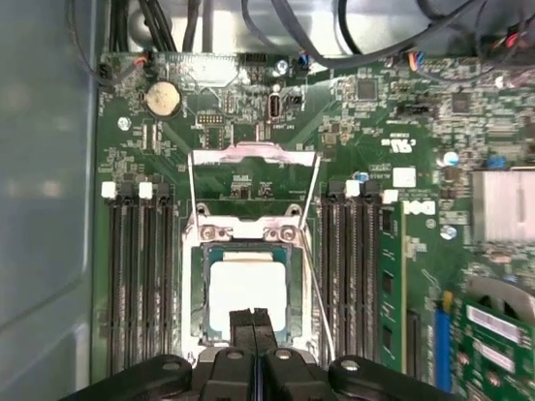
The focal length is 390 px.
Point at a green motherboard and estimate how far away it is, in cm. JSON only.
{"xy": [362, 158], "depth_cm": 23.1}
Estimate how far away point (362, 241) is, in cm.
22.4
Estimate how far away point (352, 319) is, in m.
0.223
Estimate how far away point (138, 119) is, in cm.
23.1
